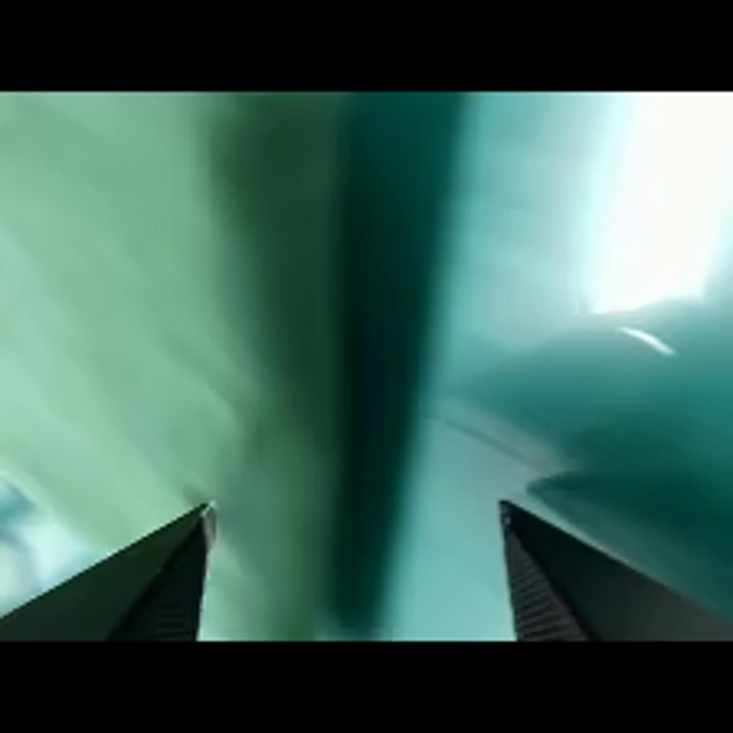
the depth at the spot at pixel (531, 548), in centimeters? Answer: About 14.1 cm from the camera.
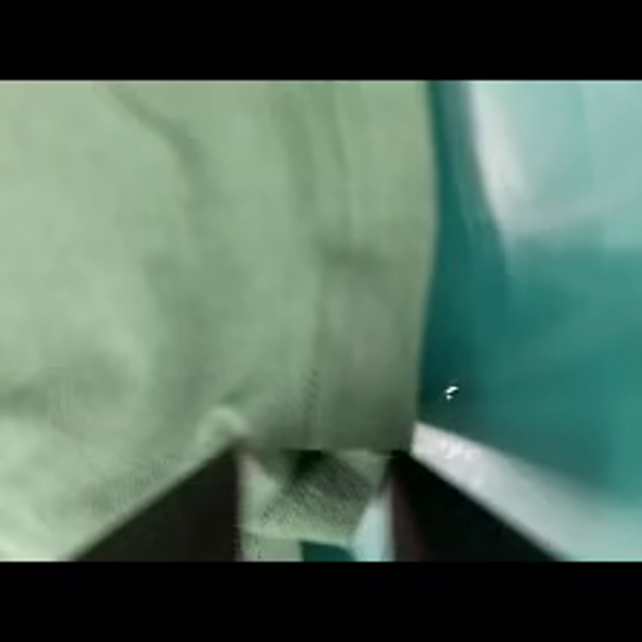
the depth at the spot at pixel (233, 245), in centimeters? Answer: About 14.9 cm from the camera.
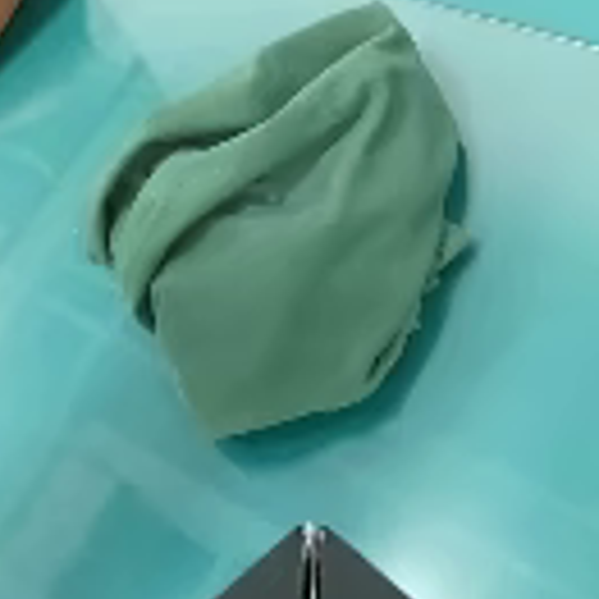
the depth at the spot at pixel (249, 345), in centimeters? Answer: About 51.5 cm from the camera.
